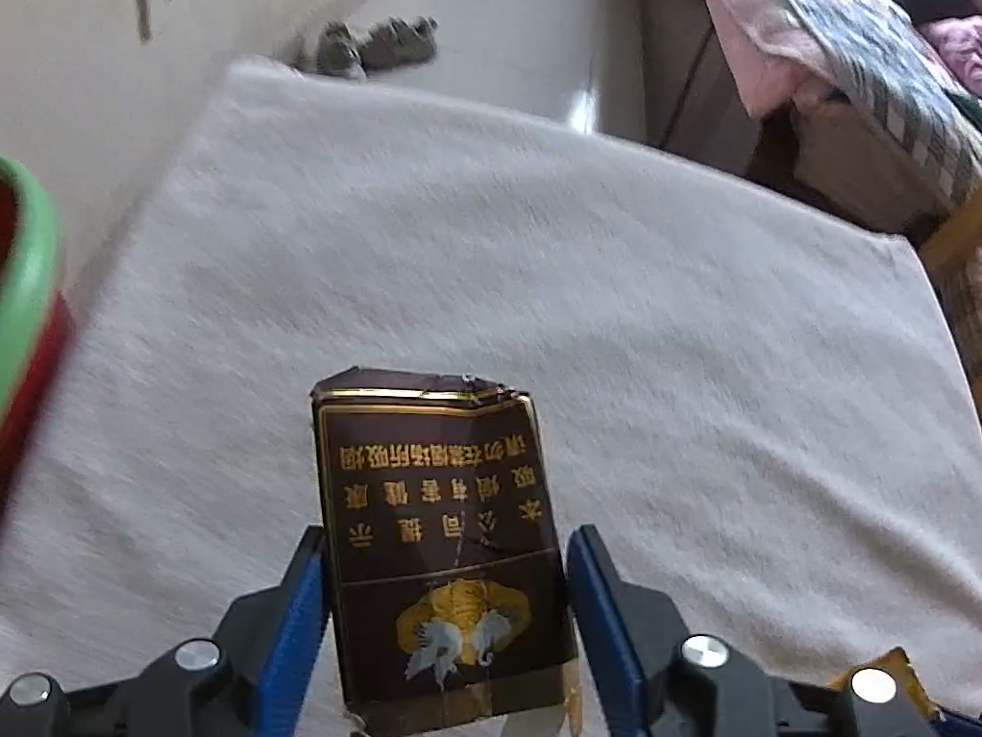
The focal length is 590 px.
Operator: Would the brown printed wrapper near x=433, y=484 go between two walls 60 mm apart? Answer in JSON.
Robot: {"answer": true}
